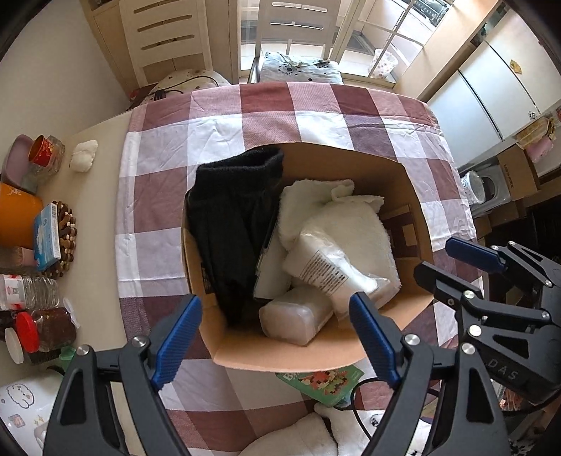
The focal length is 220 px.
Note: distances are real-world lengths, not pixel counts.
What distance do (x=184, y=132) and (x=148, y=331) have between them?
1.199 ft

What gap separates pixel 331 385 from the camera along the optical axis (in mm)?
268

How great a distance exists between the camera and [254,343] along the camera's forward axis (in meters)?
0.202

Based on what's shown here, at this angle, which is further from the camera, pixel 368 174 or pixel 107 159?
pixel 107 159

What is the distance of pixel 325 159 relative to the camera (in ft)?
0.707

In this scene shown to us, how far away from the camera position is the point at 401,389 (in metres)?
0.050

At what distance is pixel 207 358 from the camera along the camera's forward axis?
0.291m

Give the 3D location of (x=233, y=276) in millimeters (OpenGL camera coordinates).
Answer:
(-45, -46, -206)

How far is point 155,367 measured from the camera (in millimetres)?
59

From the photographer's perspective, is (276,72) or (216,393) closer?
(216,393)

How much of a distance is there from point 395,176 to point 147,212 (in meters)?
0.377

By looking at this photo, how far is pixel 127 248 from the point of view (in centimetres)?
31.1

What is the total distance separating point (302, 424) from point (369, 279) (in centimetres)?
29.7

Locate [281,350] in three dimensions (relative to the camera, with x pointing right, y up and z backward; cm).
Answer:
(0.1, -11.6, -18.7)

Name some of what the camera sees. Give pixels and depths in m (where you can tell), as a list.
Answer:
- clear tub (296,318)
- white plastic bottle (328,268): 0.200 m
- small blue box (48,229)
- cardboard box (413,197): 0.209 m
- green pixel-art box (328,382): 0.268 m
- black cloth (232,218): 0.184 m

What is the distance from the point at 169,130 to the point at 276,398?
531 mm

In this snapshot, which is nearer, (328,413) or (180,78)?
(328,413)

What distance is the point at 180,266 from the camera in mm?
317
